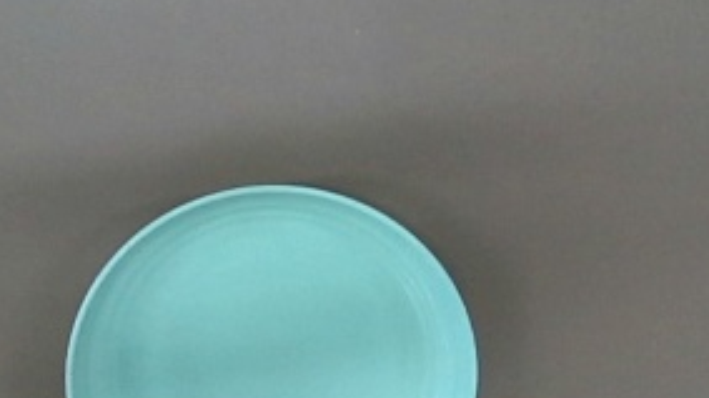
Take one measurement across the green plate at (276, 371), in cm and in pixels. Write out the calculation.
True span ≈ 19.6 cm
Edge pixels: (66, 375), (477, 375)
Span in the image = 477 − 66 = 411 px
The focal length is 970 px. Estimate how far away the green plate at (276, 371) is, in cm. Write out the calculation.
Distance from the camera = focal length × true span / span in the image = 970 × 19.6 / 411 = 46.3 cm
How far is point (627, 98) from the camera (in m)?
0.467
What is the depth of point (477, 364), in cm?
49.7
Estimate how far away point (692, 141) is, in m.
0.474
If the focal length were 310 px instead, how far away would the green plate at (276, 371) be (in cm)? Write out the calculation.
Distance from the camera = focal length × true span / span in the image = 310 × 19.6 / 411 = 14.8 cm
